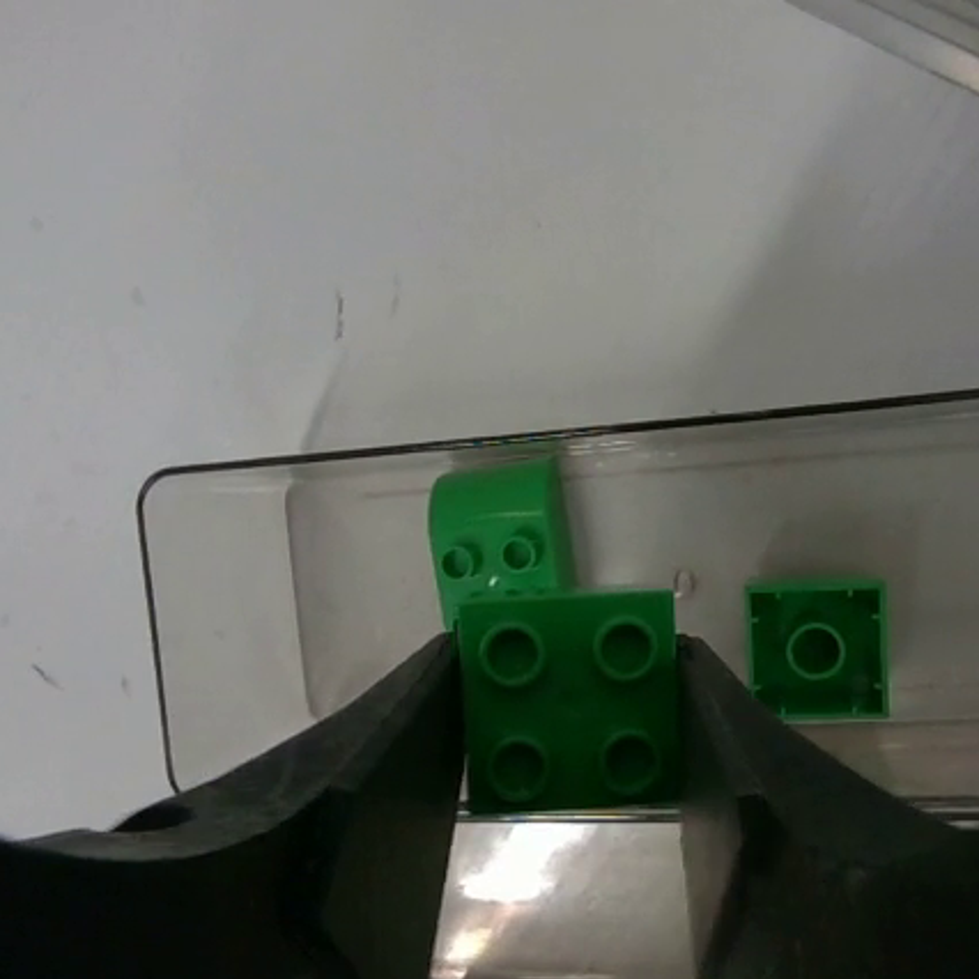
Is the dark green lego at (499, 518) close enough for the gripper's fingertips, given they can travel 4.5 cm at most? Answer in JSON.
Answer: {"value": false}
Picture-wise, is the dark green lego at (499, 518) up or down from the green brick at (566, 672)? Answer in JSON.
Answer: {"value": "up"}
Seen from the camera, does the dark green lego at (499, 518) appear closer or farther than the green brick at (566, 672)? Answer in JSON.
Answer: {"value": "farther"}
